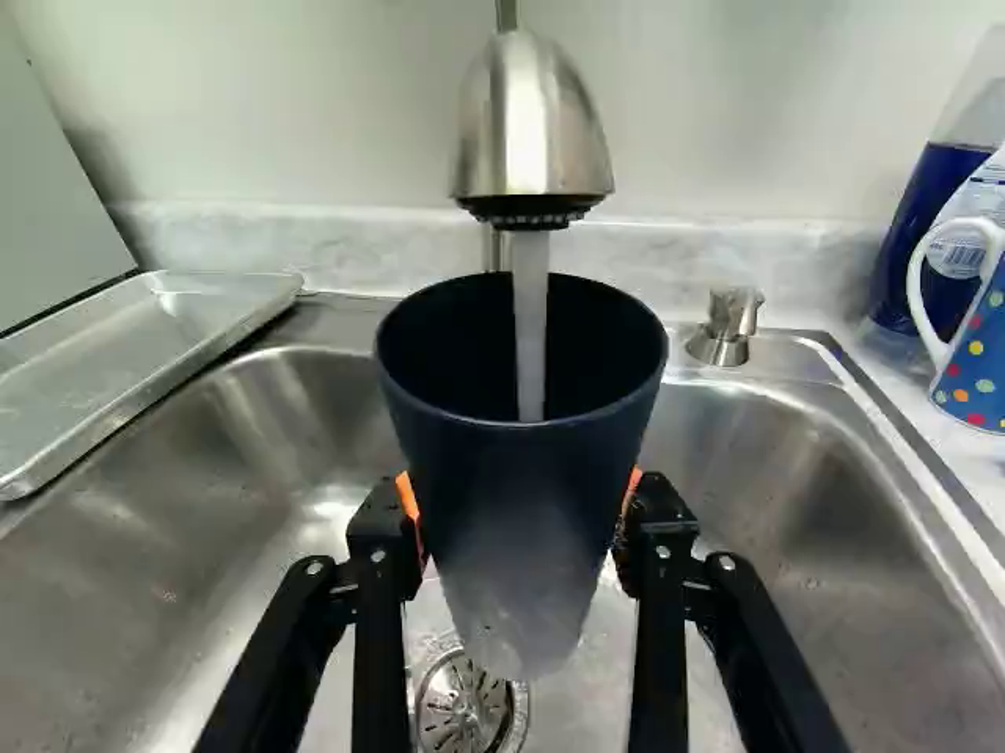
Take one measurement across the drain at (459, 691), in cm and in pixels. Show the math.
True size ~ 9.8 cm
Edge pixels: (416, 691), (526, 691)
Apparent size = 526 - 416 = 110 px
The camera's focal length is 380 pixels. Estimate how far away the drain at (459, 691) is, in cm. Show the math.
Distance = focal length * true size / apparent size = 380 * 9.8 / 110 = 33.9 cm
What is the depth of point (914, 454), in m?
0.249
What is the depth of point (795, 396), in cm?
30.1
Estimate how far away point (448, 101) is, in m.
0.356
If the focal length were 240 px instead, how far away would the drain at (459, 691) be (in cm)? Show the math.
Distance = focal length * true size / apparent size = 240 * 9.8 / 110 = 21.4 cm
